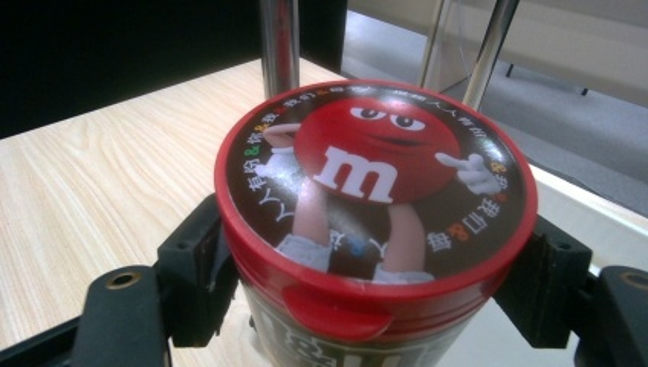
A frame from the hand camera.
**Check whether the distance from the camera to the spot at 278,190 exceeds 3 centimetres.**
yes

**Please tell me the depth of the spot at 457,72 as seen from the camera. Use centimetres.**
Depth: 199.9 centimetres.

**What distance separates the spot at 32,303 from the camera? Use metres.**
I'd say 0.242 metres.

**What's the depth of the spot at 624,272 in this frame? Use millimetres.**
64 millimetres or so.

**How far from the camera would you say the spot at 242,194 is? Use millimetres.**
Maybe 63 millimetres.

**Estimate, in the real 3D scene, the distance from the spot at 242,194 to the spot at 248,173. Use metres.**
It comes to 0.006 metres.

